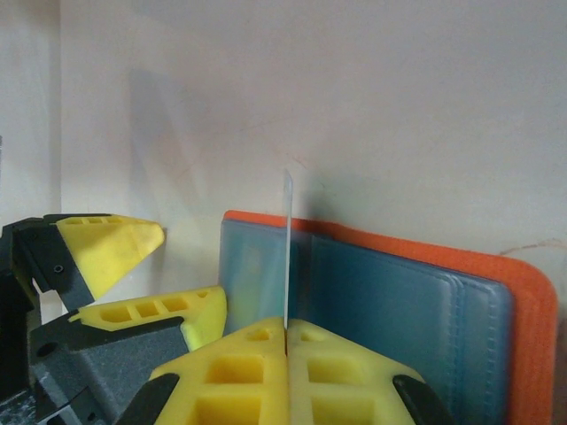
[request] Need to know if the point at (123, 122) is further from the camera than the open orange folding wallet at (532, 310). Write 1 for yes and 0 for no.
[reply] 1
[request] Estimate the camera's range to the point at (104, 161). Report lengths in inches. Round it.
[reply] 15 inches
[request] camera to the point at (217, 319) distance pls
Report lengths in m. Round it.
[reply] 0.15 metres
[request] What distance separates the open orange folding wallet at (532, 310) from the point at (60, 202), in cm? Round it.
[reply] 70 centimetres
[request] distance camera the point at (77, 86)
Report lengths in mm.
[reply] 469 millimetres
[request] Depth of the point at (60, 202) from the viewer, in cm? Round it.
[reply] 61 centimetres
